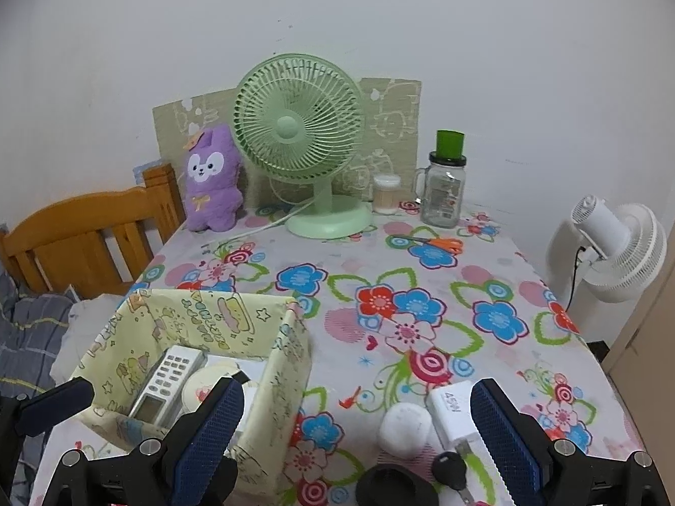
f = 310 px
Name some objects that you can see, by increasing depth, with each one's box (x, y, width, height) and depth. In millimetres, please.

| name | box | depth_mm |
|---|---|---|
| white remote control | [129, 345, 76, 83] | 254 |
| white power adapter | [426, 381, 54, 75] | 261 |
| green desk fan | [233, 54, 138, 185] | 381 |
| orange scissors | [400, 236, 63, 20] | 527 |
| glass mason jar mug | [413, 131, 54, 97] | 538 |
| purple plush toy | [185, 124, 58, 108] | 552 |

